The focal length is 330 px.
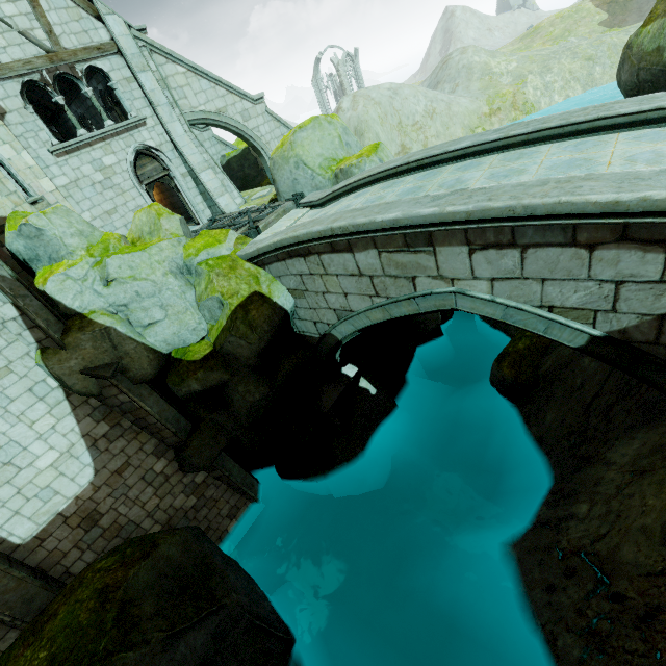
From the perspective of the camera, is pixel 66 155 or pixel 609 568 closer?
pixel 609 568

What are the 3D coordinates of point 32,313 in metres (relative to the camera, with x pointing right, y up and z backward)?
(-6.54, 0.42, -7.26)

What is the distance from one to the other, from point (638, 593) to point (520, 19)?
109 metres

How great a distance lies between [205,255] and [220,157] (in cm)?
1423

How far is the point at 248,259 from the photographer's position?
8.36 m

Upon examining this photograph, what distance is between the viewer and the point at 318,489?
12227mm

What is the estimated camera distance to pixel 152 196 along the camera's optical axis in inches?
512

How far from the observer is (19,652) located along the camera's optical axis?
6367 millimetres

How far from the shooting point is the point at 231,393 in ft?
28.9

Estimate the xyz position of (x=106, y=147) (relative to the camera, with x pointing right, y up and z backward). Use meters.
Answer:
(-7.85, 6.44, -11.55)

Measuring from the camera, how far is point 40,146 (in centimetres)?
1029

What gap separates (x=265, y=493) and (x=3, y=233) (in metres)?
11.8

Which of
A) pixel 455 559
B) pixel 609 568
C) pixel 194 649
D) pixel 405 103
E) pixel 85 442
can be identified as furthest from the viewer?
pixel 405 103

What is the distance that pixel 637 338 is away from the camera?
4426 mm

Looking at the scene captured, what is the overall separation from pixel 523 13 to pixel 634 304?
10853cm

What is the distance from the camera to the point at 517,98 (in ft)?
126

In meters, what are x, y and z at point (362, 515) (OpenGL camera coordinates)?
(1.12, -6.91, -12.59)

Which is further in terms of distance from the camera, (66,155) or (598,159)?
(66,155)

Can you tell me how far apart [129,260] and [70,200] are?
18.2 ft

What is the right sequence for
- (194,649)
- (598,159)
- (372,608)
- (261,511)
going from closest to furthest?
(598,159) < (194,649) < (372,608) < (261,511)

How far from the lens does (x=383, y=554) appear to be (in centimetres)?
1136

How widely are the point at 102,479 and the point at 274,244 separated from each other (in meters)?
7.61

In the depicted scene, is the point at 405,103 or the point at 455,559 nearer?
the point at 455,559
